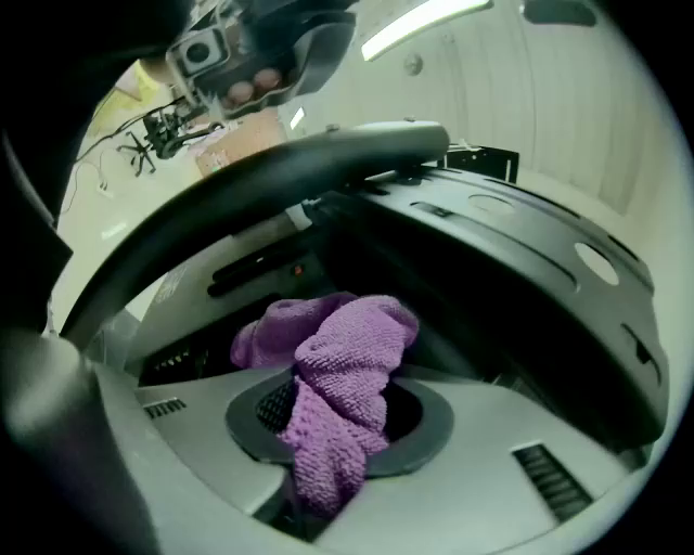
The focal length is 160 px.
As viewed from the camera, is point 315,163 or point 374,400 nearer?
point 374,400

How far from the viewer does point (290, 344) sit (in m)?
0.106

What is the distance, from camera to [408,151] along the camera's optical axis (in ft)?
0.461

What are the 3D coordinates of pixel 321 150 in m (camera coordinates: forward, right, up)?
(0.113, -0.017, 0.100)

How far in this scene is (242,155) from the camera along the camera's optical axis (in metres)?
3.311

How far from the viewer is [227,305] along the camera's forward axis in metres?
0.149

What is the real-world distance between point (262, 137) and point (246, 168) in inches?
203.03

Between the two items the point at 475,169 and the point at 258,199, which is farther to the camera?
the point at 475,169

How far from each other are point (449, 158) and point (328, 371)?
627mm

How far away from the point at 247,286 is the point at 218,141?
17.090 ft

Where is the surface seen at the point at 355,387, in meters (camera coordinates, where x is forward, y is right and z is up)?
(0.067, 0.005, -0.052)

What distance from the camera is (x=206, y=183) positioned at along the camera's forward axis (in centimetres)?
9.3

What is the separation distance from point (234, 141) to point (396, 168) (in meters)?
5.155

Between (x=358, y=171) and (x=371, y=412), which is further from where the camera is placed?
(x=358, y=171)

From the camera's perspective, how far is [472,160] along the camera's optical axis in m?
0.339

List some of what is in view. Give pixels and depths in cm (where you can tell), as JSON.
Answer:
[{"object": "cloth", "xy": [342, 359], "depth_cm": 7.2}, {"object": "dark housing", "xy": [521, 283]}]

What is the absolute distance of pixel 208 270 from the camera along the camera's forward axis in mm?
202

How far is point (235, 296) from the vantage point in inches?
6.10
